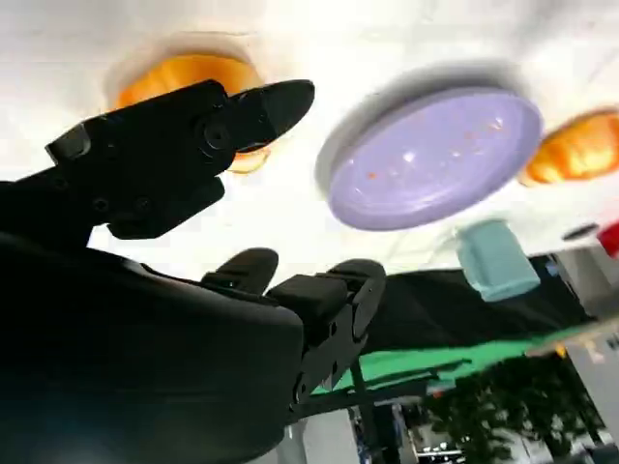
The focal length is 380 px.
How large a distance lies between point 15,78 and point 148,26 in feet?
0.271

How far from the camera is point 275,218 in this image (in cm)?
40.0

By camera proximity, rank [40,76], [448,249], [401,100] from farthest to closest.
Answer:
[448,249]
[401,100]
[40,76]

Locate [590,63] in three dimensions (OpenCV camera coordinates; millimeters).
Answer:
(225, -139, 301)

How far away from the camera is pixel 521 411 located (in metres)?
3.631

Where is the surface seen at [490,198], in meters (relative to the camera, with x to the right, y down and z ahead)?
(0.227, -0.047, 0.474)

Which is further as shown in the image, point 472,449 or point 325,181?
point 472,449

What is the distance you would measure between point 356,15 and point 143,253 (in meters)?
0.315

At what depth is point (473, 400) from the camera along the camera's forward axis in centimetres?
383.1

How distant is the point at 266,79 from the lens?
0.247 m

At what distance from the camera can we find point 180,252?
422 mm

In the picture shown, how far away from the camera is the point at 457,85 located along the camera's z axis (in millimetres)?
292

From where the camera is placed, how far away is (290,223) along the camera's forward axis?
0.416 meters

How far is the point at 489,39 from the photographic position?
259 mm

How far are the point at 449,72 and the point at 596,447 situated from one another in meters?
4.596

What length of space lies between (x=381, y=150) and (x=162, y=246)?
0.804 feet

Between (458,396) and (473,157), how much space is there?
419.4 centimetres

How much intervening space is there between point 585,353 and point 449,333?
1.865m

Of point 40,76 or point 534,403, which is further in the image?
point 534,403

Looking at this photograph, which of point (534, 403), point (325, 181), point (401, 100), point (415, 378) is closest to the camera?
point (401, 100)

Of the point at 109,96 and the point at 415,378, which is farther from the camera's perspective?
the point at 415,378

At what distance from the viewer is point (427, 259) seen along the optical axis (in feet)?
2.037

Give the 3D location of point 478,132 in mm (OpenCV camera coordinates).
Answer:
(153, -94, 343)
